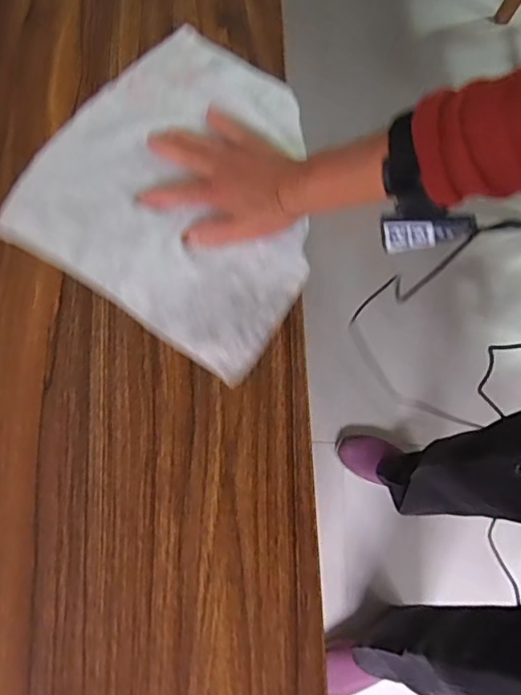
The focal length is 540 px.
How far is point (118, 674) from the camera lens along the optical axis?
1.347 feet

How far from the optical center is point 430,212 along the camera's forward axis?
433mm

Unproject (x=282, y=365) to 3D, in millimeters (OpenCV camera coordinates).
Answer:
(17, 15, 486)

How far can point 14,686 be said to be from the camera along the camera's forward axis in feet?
1.318

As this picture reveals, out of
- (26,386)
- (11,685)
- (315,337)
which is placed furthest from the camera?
(315,337)

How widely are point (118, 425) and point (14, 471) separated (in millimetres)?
92

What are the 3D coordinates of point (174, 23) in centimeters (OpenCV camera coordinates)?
(-9.9, -37.0, 59.7)

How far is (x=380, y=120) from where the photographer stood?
1.678 m

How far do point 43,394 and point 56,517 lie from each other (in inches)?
4.09

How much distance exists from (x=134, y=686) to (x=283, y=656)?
11.3cm

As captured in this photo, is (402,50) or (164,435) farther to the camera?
(402,50)

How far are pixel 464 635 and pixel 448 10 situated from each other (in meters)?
1.818

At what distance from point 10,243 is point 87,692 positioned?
1.239 ft

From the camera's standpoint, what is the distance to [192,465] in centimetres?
45.9

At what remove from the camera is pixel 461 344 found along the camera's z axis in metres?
1.401

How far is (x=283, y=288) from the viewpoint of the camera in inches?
19.74

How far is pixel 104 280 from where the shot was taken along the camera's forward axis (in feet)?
1.592

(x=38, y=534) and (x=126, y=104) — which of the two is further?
(x=126, y=104)

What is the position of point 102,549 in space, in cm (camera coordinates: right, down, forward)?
(-12.7, 16.0, 43.4)

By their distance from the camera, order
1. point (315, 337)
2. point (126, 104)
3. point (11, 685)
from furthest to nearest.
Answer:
point (315, 337), point (126, 104), point (11, 685)

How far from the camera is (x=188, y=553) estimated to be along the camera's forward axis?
44.1 centimetres

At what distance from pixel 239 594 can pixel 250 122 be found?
1.430 feet

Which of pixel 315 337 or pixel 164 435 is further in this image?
pixel 315 337
